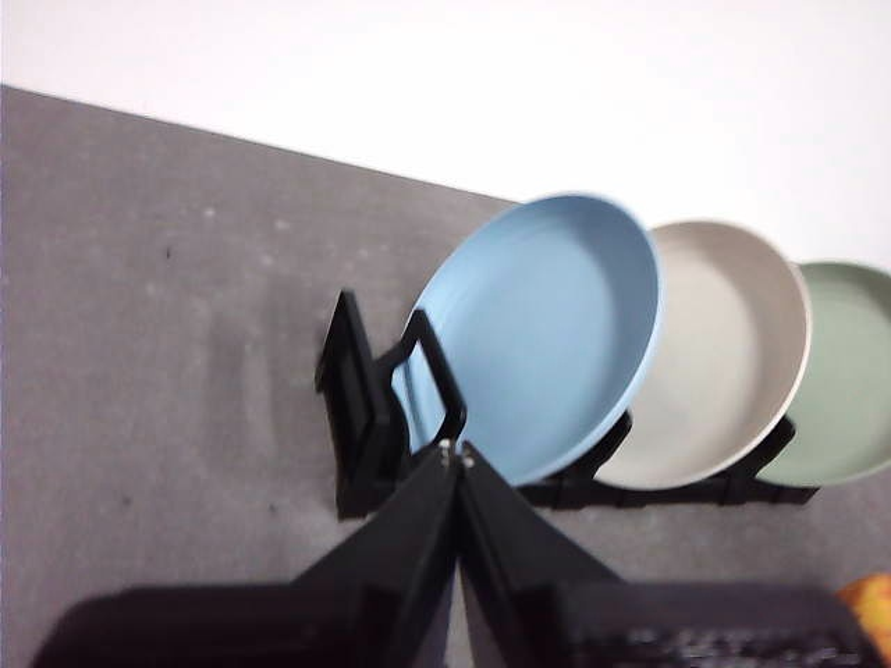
When the plate at (x=731, y=355) and the rack at (x=366, y=418) are compared by distance to the fingertips, the closer is the rack.
